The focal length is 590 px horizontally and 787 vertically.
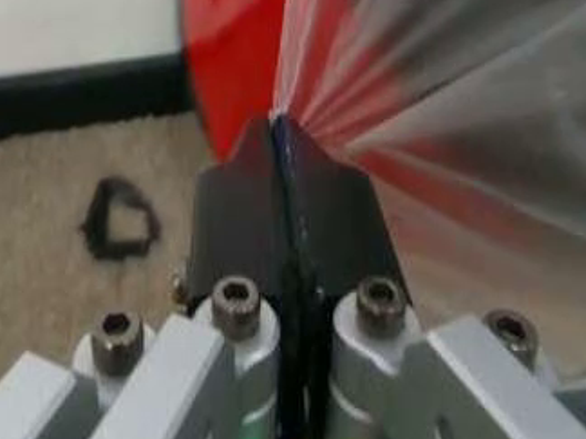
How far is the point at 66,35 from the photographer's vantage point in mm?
449

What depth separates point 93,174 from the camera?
1.593ft

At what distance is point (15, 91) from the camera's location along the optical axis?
46.1cm

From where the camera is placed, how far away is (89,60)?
47.2cm

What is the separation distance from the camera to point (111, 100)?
0.50 meters

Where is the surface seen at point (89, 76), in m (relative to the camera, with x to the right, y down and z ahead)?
(-0.173, -0.091, 0.477)

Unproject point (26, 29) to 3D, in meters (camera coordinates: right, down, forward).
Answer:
(-0.210, -0.112, 0.434)

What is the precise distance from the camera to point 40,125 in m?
0.49

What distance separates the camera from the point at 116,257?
0.46 m

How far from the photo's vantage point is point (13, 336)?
1.347 feet

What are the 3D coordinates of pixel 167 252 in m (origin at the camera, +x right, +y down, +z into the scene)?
(-0.101, 0.019, 0.467)

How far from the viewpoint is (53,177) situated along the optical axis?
0.48 metres
